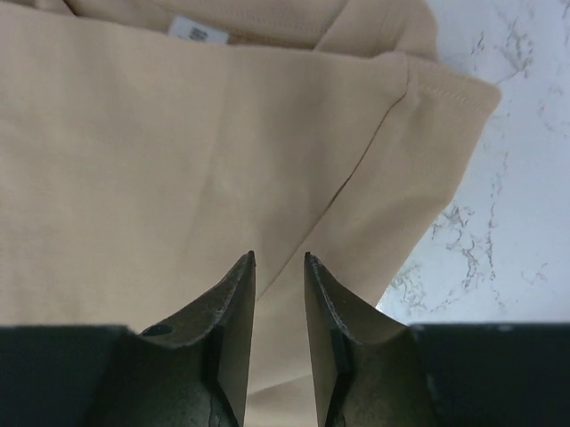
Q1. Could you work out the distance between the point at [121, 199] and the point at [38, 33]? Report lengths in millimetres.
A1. 74

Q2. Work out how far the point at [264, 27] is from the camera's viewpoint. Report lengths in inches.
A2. 6.1

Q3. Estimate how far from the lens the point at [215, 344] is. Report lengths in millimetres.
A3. 65

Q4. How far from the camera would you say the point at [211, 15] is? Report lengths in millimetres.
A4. 154

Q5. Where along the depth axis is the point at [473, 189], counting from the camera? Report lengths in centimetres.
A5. 16.9

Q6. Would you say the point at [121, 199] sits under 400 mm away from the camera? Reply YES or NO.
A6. YES

